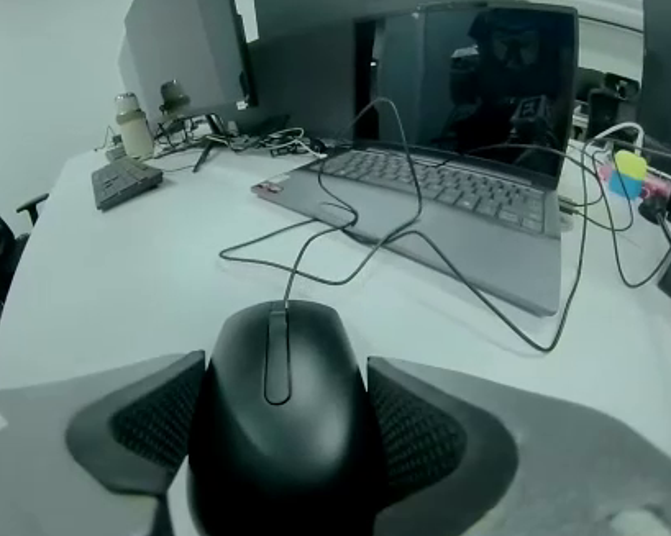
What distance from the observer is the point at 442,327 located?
0.135m

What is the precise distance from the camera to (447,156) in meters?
0.318

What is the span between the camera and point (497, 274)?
15.6 centimetres

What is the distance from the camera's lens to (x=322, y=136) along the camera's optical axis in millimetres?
458

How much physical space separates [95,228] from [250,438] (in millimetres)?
361

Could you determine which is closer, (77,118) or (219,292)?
(219,292)

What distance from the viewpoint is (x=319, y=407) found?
0.076 meters

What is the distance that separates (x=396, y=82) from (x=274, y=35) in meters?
0.306

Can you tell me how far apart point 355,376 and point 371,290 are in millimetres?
70

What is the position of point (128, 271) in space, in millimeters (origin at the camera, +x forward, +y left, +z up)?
(174, 182, -8)

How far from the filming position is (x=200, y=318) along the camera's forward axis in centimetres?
13.9

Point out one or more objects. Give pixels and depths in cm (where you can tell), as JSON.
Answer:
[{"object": "open laptop", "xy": [465, 179], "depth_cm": 26.7}, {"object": "black computer mouse", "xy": [279, 482]}]

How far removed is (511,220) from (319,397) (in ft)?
0.713

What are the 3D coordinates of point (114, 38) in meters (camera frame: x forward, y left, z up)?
(1.085, 1.899, 2.068)

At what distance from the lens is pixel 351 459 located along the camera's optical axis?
70 millimetres

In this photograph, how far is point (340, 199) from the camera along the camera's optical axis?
0.246 m

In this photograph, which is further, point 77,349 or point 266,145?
point 266,145

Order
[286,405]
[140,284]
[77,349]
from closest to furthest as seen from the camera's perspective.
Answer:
[286,405]
[77,349]
[140,284]
